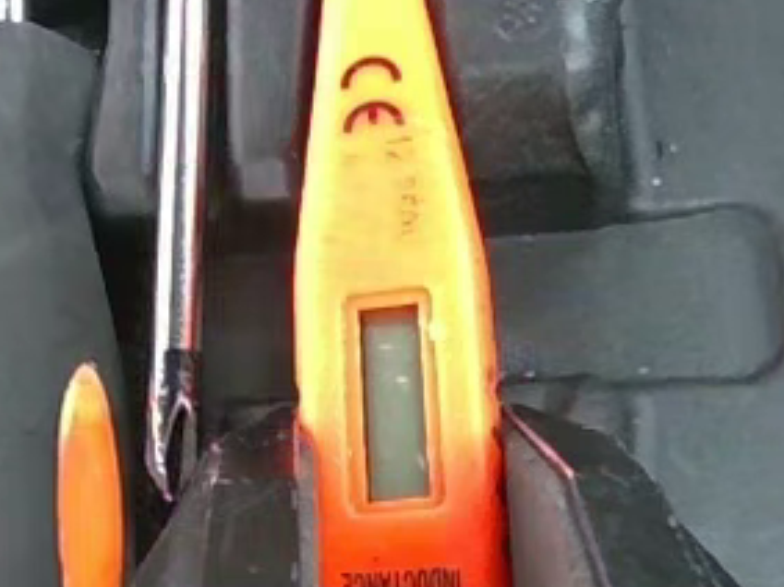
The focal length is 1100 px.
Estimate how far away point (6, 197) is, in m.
0.113
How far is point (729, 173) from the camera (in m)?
0.114
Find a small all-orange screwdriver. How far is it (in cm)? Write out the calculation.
Pixel: (383, 275)
Opposite edges: (296, 418), (501, 409)
Span in the image = √((501 - 296)² + (418 - 409)²) = 205 px
Real span ≈ 1.7 cm
Depth = focal length × real span / span in the image = 1100 × 1.7 / 205 = 9.1 cm
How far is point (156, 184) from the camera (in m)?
0.114
